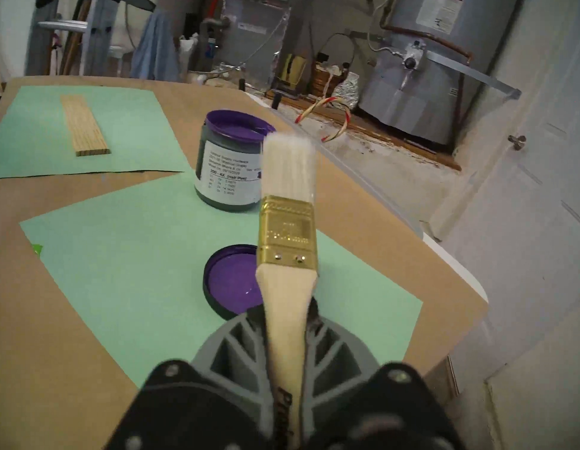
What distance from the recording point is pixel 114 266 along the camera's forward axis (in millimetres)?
194

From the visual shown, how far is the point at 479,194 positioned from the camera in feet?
4.524

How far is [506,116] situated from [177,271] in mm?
1659

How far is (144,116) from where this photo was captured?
0.403m

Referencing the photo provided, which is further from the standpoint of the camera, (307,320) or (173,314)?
(173,314)

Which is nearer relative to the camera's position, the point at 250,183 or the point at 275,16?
the point at 250,183

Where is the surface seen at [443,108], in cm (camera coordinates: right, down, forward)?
(81.2, -61.9, 146.9)

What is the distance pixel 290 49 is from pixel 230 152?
1820 mm

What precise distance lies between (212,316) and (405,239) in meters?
0.257

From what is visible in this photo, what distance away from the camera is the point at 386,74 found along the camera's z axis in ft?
4.953

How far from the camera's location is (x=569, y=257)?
2.514 feet

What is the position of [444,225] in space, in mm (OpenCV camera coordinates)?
(851, -1, 1553)

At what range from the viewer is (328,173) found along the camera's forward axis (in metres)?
0.435

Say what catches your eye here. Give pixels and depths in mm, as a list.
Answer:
- brush (289, 165): 157 mm

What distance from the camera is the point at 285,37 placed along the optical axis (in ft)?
4.872

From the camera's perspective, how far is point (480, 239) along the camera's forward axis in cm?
126.8

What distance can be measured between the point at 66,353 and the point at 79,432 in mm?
45
